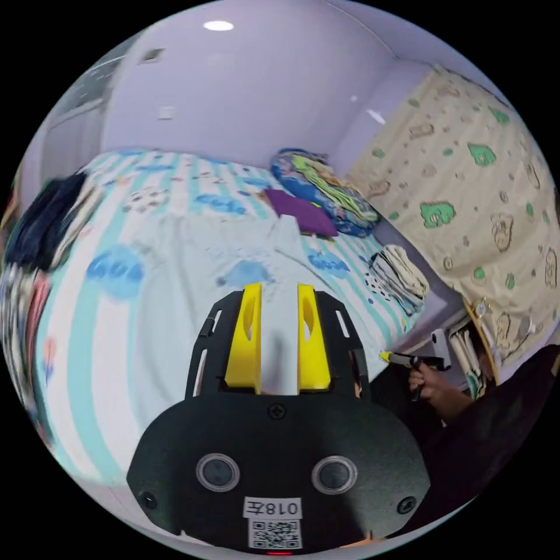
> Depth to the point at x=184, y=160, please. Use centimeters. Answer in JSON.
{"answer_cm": 79.7}
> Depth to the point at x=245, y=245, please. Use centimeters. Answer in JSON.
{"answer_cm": 49.9}
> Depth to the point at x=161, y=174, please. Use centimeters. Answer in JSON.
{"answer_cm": 57.6}
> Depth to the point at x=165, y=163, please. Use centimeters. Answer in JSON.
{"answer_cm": 67.9}
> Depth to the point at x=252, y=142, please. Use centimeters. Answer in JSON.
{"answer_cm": 105.6}
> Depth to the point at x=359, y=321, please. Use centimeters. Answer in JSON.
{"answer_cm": 50.3}
